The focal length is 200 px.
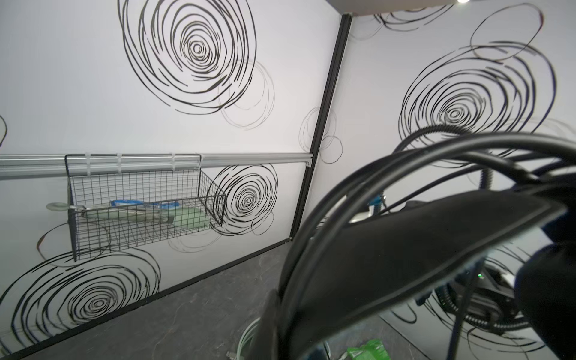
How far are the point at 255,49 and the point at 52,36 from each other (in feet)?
1.360

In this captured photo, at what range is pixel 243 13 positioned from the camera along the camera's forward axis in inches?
20.80

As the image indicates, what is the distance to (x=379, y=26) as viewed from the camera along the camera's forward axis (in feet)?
2.309

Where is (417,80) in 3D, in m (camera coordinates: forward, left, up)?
(0.638, -0.419, 0.306)

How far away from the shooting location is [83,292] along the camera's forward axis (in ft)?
1.723

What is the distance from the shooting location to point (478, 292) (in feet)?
0.811

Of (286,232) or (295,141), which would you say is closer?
(295,141)

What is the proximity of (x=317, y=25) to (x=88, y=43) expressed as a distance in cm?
64.1

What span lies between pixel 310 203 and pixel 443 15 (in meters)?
0.766

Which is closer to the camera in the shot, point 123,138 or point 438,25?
point 123,138

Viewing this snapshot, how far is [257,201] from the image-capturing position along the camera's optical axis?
831 mm

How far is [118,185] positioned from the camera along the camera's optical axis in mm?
466

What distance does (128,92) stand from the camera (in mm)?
438

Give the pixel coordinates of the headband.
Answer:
(405, 249)

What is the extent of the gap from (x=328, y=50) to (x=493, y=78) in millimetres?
510

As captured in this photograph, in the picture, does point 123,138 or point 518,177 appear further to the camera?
point 123,138

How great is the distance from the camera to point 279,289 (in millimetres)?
87

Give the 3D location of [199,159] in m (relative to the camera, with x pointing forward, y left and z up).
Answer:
(0.562, 0.241, 0.062)
